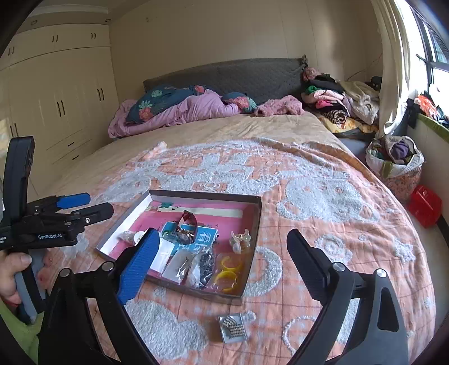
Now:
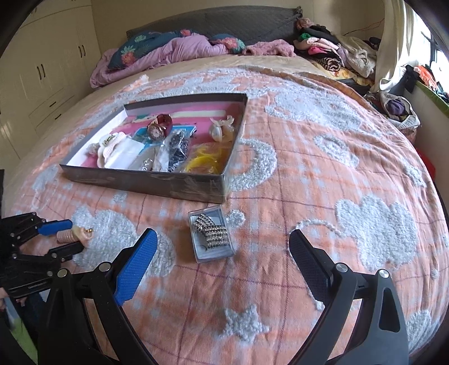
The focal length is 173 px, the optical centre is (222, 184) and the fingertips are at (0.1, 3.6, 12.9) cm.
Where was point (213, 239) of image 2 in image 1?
[234, 333]
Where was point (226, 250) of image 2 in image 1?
[243, 338]
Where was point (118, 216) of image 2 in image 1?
[159, 306]
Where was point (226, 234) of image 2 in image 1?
[243, 329]
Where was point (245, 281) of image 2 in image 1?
[254, 354]
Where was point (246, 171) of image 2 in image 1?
[259, 280]
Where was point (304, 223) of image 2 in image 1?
[295, 320]
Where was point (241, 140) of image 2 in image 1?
[256, 249]
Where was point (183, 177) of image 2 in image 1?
[214, 295]
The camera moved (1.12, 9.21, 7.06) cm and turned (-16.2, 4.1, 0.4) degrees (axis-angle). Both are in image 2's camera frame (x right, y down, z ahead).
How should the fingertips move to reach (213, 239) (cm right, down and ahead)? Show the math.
Match in image 1: (234, 333)
Lens distortion: too large to triangulate
Depth ≈ 13.4 cm
Right of the camera ≈ -0.8 cm
Down from the camera ≈ 4.4 cm
From the fingertips = (right, down, depth) - fingertips = (-0.8, 4.4, 13.4) - (0.1, 3.6, 12.9) = (-0.9, 0.8, 0.5) cm
Would the fingertips close on that exact spot? yes
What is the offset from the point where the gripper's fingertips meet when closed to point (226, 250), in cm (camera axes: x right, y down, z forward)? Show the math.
Match in image 1: (243, 338)
Lens distortion: too large to triangulate
Depth ≈ 13.1 cm
Right of the camera ≈ 0.3 cm
Down from the camera ≈ 5.3 cm
From the fingertips = (right, down, depth) - fingertips = (0.3, 5.3, 13.1) - (0.1, 3.6, 12.9) = (0.2, 1.7, 0.2) cm
Would the fingertips close on that exact spot? maybe
